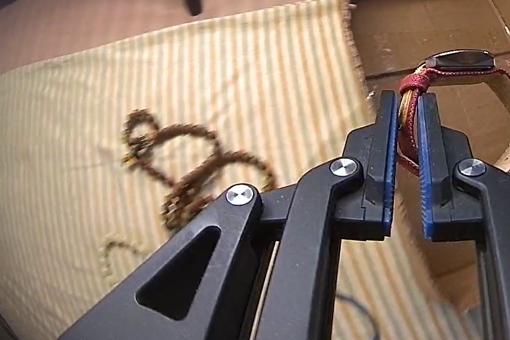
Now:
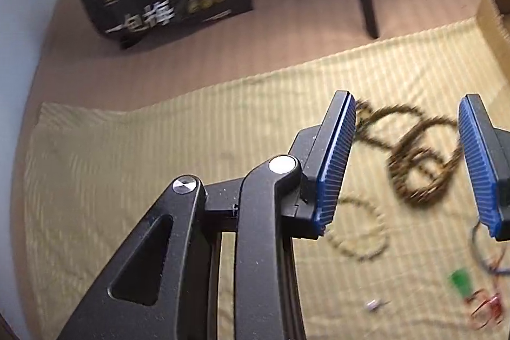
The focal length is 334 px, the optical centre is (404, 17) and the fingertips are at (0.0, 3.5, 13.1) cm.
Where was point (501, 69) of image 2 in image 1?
[355, 83]
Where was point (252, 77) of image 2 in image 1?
[52, 60]
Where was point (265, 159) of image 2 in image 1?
[53, 169]
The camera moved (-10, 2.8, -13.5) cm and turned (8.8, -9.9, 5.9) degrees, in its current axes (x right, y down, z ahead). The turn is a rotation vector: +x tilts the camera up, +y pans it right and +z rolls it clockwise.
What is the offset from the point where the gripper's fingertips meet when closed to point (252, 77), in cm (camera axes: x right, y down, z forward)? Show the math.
In image 1: (52, 60)
Lens distortion: too large to triangulate
Depth ≈ 33.4 cm
Right of the camera ≈ -16.5 cm
Down from the camera ≈ 6.6 cm
From the fingertips = (right, down, depth) − fingertips = (-16.5, 6.6, 33.4) − (0.0, 3.5, 13.1) = (-16.5, 3.1, 20.3) cm
Would the fingertips close on that exact spot? no
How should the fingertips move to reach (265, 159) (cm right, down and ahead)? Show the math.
In image 1: (53, 169)
Lens distortion: too large to triangulate
Depth ≈ 27.7 cm
Right of the camera ≈ -13.1 cm
Down from the camera ≈ 13.5 cm
From the fingertips = (right, down, depth) − fingertips = (-13.1, 13.5, 27.7) − (0.0, 3.5, 13.1) = (-13.1, 10.0, 14.6) cm
Would the fingertips close on that exact spot? no
